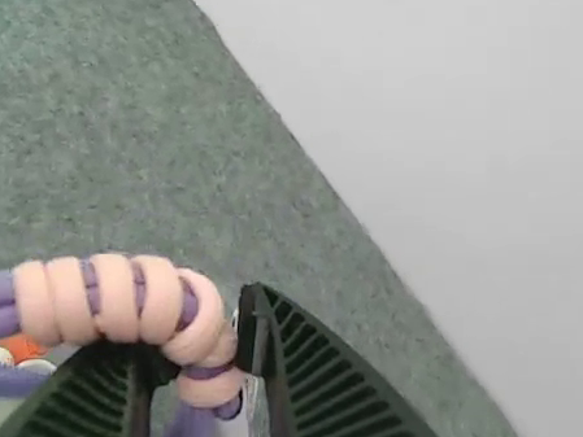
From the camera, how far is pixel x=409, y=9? 39.9 centimeters
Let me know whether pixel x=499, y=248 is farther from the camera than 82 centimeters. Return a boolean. False
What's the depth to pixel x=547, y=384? 49.0 centimeters
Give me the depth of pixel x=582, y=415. 48.5 centimeters
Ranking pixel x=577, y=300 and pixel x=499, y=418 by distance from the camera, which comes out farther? Pixel x=499, y=418
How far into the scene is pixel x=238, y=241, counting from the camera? 44.0 centimeters
